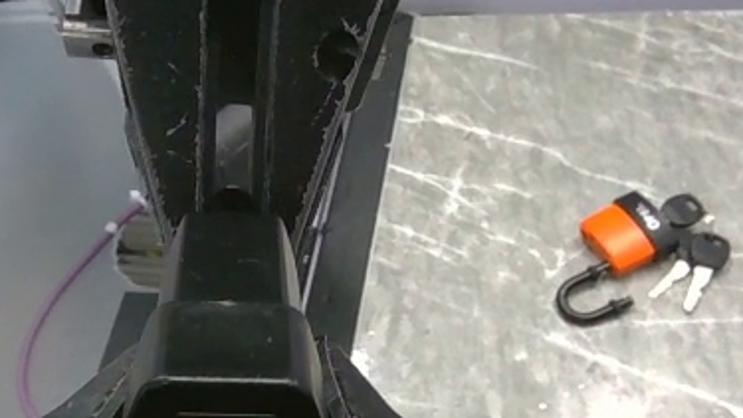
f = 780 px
**Question:** Is the padlock at pixel column 629, row 234 within a radius of 20 cm around the gripper fingertips? Answer yes or no.
**Answer:** no

**Question:** Would you say the key at pixel column 708, row 250 is less than 30 cm from the gripper's fingertips? Answer yes or no.
**Answer:** no

